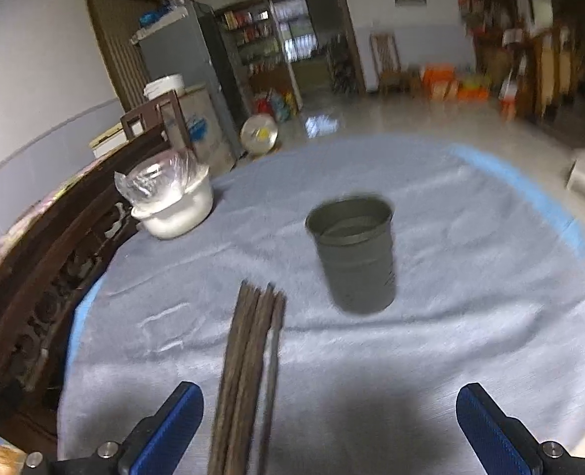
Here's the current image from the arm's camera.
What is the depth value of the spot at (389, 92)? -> Approximately 410.4 cm
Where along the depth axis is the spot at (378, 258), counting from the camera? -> Approximately 24.7 cm
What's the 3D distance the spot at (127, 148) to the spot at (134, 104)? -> Approximately 206.6 cm
